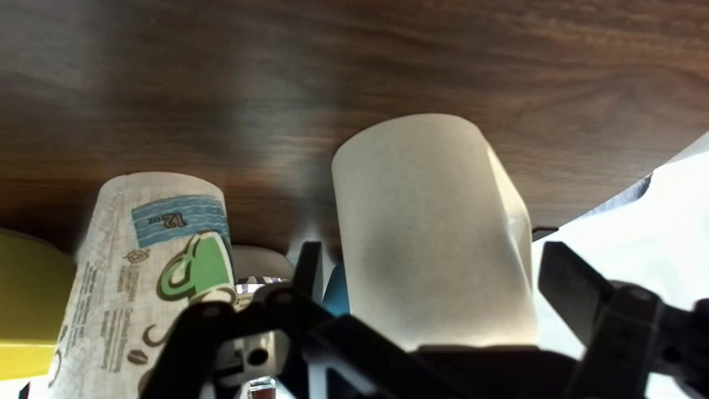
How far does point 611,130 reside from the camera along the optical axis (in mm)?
217

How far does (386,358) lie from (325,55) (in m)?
0.101

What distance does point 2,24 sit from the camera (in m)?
0.112

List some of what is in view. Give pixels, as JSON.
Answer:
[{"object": "handle", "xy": [520, 227]}]

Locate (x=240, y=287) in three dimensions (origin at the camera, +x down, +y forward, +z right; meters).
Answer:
(0.053, 0.251, -0.072)

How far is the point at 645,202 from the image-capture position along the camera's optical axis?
1390 mm

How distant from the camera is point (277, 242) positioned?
0.981 ft

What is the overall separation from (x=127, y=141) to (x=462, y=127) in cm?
14.3

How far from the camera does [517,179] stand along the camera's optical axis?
0.259m

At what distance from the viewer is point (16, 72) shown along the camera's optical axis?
0.419 ft

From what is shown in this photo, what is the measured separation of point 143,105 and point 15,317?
12.6cm

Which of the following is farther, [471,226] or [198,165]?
[198,165]

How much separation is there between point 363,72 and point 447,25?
3.3 centimetres

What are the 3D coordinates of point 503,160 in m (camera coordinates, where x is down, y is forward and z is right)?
(-0.024, 0.232, 0.084)

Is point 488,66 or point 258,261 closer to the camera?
point 488,66

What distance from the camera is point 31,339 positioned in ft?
0.613

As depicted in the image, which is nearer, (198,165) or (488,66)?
(488,66)

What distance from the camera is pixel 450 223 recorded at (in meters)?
0.161
